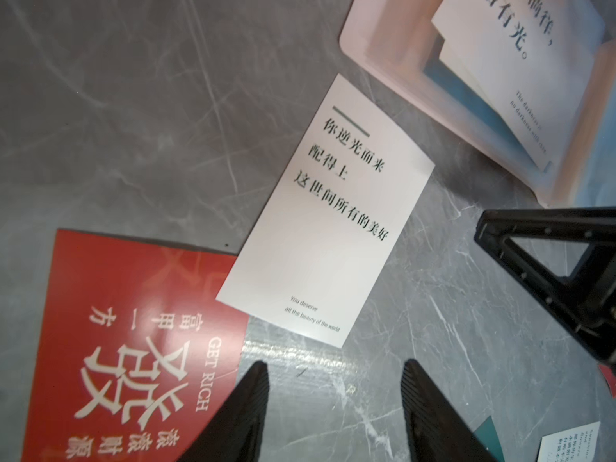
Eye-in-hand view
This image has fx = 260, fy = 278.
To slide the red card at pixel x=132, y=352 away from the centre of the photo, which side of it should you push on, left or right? Right.
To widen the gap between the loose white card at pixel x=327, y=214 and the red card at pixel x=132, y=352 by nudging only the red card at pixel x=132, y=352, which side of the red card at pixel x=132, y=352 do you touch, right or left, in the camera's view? Right.
